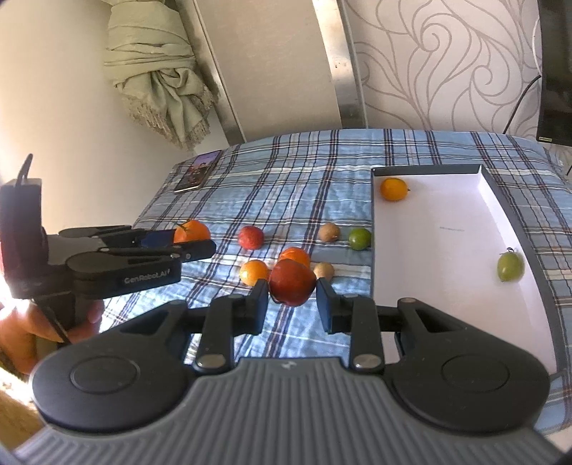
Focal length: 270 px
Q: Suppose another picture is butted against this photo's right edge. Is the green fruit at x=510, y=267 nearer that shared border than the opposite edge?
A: yes
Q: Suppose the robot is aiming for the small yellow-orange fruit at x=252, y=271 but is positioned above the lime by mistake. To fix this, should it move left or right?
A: left
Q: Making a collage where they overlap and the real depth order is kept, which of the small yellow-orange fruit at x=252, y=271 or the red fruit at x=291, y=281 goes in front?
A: the red fruit
